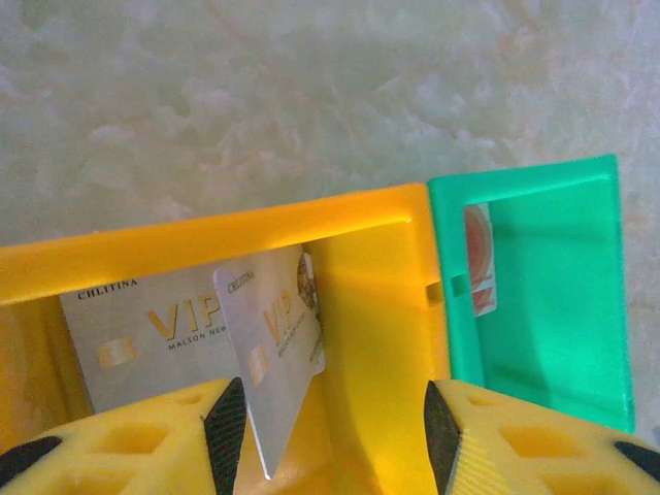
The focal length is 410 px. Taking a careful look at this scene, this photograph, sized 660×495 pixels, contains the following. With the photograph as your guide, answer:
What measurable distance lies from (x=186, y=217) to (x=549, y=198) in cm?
17.7

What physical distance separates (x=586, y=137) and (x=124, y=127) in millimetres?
333

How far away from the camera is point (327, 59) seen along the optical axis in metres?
0.195

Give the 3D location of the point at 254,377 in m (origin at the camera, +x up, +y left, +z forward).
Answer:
(-0.038, 0.022, 0.116)

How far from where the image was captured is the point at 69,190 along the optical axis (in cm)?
14.2

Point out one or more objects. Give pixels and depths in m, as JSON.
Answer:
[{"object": "flat VIP card", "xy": [134, 330], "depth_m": 0.141}, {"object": "green bin", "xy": [547, 299], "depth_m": 0.221}, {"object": "tilted VIP card", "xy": [273, 351], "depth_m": 0.132}, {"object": "orange bin", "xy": [371, 289], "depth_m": 0.147}]

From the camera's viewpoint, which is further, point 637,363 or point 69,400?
point 637,363

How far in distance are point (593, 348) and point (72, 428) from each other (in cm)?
22.9

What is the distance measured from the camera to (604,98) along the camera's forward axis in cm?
33.5

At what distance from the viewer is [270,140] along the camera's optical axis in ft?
0.596

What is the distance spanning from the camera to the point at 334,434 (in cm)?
19.2

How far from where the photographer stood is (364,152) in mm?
209

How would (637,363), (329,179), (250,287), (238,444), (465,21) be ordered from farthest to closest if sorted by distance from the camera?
1. (637,363)
2. (465,21)
3. (329,179)
4. (250,287)
5. (238,444)

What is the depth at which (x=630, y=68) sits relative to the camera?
0.357 meters

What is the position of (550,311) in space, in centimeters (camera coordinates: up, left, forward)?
(-3.6, -12.1, 22.1)

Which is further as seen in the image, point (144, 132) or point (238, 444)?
point (144, 132)

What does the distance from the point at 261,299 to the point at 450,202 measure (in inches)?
2.65

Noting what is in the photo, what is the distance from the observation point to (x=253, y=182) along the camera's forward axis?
0.583 feet
